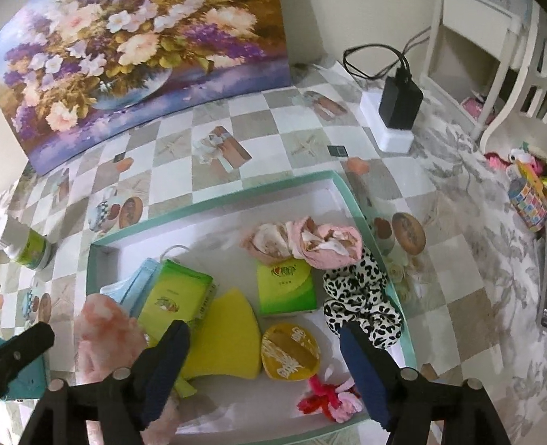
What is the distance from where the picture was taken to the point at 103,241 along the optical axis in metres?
0.239

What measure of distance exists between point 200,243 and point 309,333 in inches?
5.61

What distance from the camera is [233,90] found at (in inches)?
15.55

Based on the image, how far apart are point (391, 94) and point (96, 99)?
18.76 inches

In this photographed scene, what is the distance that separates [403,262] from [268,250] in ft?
0.467

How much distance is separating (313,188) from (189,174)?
15.9 cm

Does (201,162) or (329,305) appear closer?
(329,305)

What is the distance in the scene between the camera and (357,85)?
396 millimetres

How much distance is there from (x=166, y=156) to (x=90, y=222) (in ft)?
0.484

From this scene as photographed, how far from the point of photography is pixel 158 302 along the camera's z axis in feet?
0.555

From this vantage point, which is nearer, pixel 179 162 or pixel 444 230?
pixel 444 230

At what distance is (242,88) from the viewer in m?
0.396

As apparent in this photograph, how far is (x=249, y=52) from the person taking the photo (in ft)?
1.147

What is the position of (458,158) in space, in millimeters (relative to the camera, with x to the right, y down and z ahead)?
(290, -112, 305)

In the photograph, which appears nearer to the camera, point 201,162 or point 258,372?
point 258,372

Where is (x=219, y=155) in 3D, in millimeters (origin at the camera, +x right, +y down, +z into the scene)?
(-71, -91, 318)

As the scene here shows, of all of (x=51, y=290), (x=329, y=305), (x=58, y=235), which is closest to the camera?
(x=329, y=305)

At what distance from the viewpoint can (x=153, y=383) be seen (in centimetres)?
6.1

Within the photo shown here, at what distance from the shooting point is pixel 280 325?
7.51 inches

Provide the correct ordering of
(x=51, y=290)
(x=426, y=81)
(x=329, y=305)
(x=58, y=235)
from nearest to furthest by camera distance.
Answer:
(x=329, y=305), (x=51, y=290), (x=58, y=235), (x=426, y=81)

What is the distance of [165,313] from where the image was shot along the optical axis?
164 millimetres

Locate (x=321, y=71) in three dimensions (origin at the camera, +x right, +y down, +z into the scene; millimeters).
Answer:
(98, -307, 429)

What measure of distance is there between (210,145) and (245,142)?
0.050 meters
